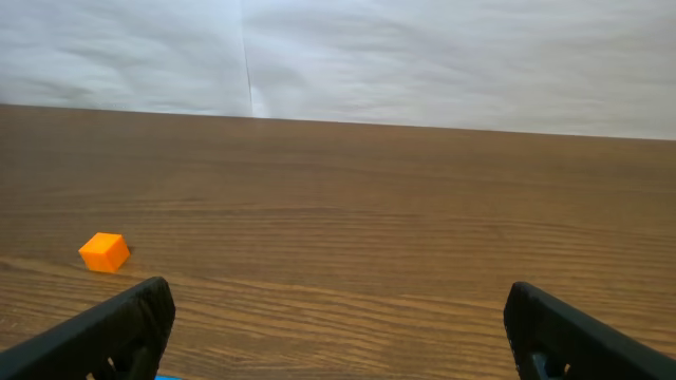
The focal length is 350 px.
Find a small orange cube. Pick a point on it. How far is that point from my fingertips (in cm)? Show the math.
Where the fingertips would meet: at (337, 299), depth ≈ 9.9 cm
Small orange cube: at (104, 252), depth ≈ 31.9 cm
Forward = object depth - fingertip depth = 31.9 - 9.9 = 22.0 cm
Right of the fingertips ≈ -21.6 cm
Down from the fingertips ≈ 2.5 cm
Straight-line distance = √(forward² + right² + down²) = √(22.0² + (-21.6)² + 2.5²) = 30.9 cm
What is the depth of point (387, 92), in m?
0.60
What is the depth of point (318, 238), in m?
0.38
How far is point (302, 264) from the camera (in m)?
0.35
